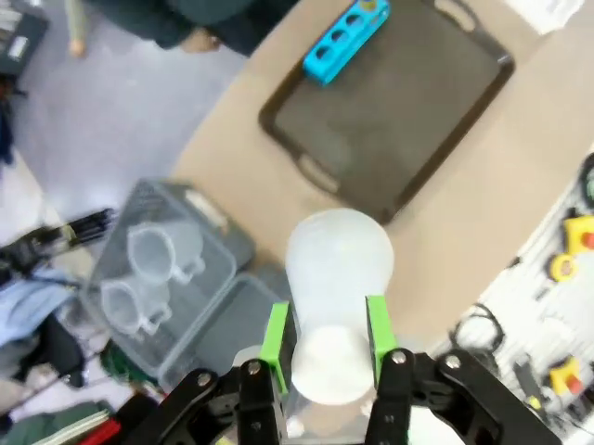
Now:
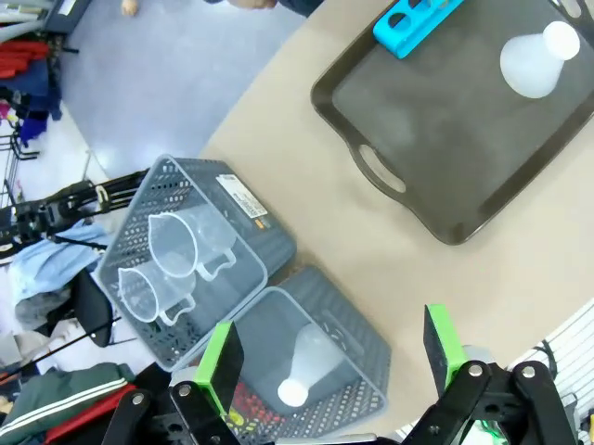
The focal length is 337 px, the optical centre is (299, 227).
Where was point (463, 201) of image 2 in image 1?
[389, 191]
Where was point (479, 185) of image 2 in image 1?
[400, 176]
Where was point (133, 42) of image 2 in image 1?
[81, 85]
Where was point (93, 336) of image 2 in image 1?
[67, 377]
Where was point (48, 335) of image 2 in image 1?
[22, 382]
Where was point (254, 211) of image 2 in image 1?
[218, 219]
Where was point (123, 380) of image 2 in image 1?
[105, 414]
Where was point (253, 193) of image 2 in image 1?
[214, 206]
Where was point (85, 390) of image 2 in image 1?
[69, 426]
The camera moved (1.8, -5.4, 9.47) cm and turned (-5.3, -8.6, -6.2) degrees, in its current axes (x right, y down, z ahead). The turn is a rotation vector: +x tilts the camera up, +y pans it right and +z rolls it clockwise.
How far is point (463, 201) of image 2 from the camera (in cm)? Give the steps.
In image 1: (389, 191)
Lens distortion: too large to triangulate
Estimated depth ~ 40.9 cm
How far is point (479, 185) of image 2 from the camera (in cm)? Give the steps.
In image 1: (400, 176)
Lens distortion: too large to triangulate
Estimated depth ~ 39.7 cm
